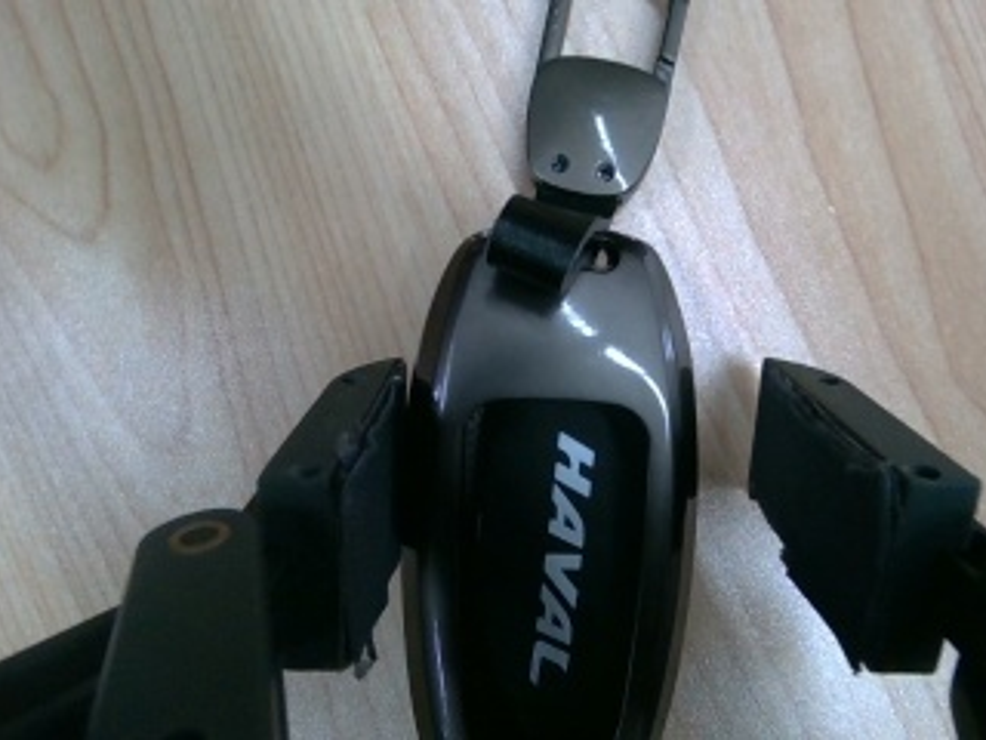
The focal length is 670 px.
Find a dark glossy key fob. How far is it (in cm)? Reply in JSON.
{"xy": [553, 402], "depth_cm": 7.8}
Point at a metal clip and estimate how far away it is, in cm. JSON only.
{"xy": [596, 109], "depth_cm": 9.9}
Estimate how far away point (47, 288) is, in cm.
10.7
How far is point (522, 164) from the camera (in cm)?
10.9
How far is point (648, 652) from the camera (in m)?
0.080
